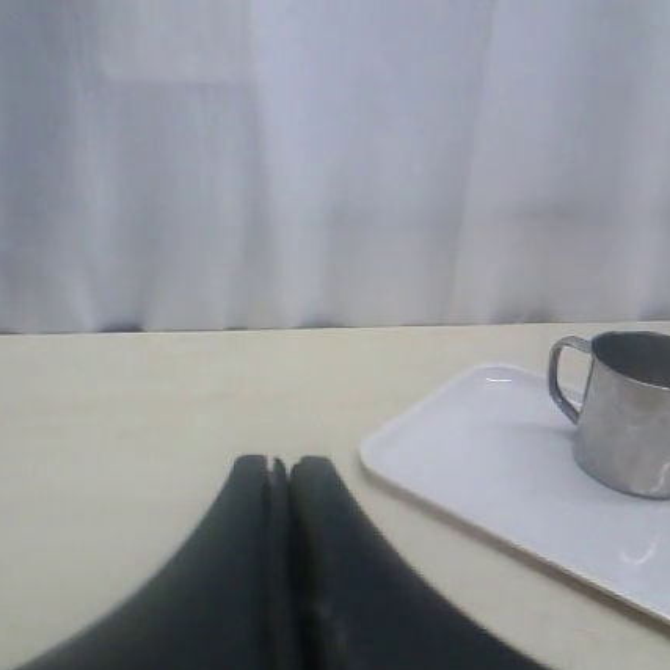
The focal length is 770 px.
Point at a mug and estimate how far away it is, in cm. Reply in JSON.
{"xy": [645, 419], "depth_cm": 46.5}
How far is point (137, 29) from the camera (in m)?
0.59
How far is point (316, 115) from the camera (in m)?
0.63
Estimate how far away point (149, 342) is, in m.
0.70
